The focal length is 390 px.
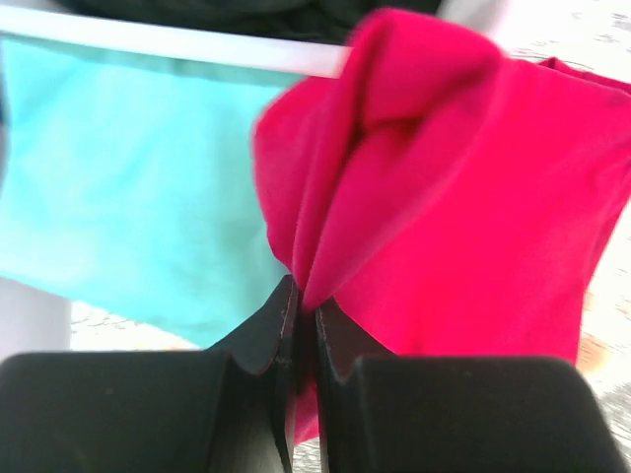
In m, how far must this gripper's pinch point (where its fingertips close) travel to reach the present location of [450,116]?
0.088

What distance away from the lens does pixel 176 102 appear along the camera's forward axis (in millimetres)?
255

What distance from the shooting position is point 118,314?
0.299 metres

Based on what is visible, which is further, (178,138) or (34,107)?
(34,107)

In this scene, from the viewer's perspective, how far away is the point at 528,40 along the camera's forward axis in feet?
0.780

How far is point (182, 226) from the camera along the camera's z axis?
0.269 m

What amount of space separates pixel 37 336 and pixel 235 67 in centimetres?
34.9

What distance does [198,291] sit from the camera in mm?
277

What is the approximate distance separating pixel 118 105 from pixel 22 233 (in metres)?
0.127

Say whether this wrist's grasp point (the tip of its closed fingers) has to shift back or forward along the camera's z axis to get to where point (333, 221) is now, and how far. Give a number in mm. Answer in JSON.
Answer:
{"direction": "back", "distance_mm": 19}

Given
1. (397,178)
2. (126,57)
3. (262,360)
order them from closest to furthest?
1. (262,360)
2. (397,178)
3. (126,57)

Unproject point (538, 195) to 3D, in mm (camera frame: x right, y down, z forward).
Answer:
(120, -23, 199)

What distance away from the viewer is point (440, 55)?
5.60 inches

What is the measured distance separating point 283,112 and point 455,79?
73 mm

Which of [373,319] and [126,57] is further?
[126,57]

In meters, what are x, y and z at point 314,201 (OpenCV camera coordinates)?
(0.002, -0.013, 0.135)

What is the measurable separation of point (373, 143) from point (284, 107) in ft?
0.164

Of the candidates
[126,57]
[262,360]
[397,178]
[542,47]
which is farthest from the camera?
[126,57]

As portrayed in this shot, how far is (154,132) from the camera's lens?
26.3 centimetres

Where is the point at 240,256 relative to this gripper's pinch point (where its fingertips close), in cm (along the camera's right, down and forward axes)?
(-4.5, -0.7, 11.4)

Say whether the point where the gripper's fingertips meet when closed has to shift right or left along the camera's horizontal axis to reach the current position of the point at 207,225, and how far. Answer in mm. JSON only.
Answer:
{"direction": "left", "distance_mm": 67}

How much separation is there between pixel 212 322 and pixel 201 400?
0.836 ft

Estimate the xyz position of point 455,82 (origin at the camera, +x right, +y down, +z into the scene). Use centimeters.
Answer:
(5.7, -6.1, 14.8)

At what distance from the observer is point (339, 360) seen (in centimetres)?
7.2

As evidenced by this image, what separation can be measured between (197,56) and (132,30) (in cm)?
3.9

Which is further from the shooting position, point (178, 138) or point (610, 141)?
point (178, 138)

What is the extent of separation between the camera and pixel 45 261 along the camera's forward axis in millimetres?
293
